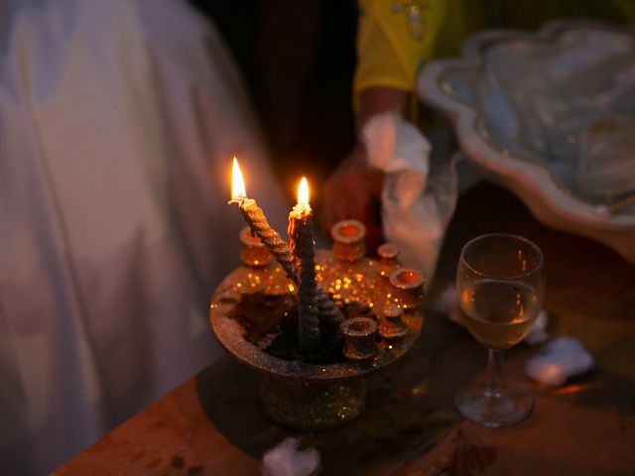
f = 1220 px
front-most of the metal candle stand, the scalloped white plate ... The metal candle stand
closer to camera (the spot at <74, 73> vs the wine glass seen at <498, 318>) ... The wine glass seen at <498, 318>
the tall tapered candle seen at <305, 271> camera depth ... 34.8 in
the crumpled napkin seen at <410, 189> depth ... 44.8 in
